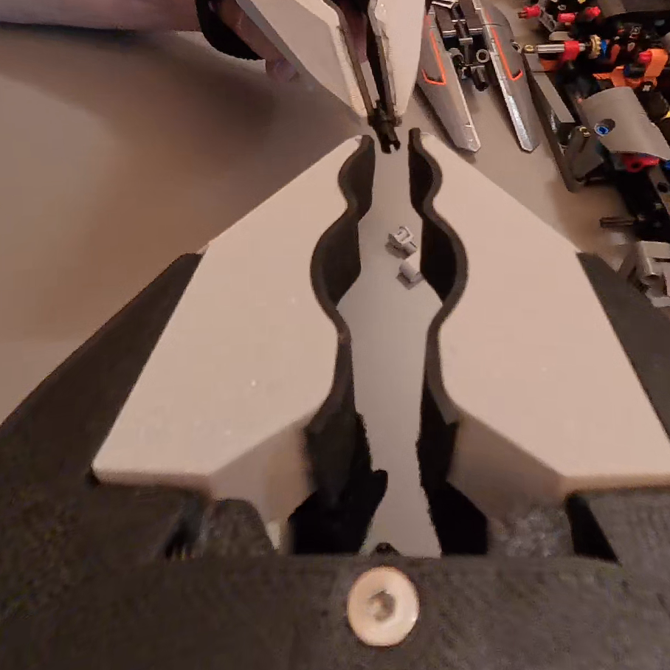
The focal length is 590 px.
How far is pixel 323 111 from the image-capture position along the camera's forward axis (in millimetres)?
301

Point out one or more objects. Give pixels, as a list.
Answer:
- pin [385,130]

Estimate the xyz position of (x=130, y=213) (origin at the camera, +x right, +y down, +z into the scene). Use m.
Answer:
(-0.091, -0.058, 0.273)

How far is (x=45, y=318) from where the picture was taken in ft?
0.825

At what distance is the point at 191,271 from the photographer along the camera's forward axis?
9.3 cm

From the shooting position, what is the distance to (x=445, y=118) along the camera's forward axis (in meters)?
0.285

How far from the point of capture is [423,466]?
0.220 metres

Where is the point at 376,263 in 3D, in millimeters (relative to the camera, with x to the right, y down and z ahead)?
(20, -34, 259)

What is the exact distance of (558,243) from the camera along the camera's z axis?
0.305ft

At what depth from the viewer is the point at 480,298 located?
0.281ft

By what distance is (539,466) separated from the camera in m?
0.068
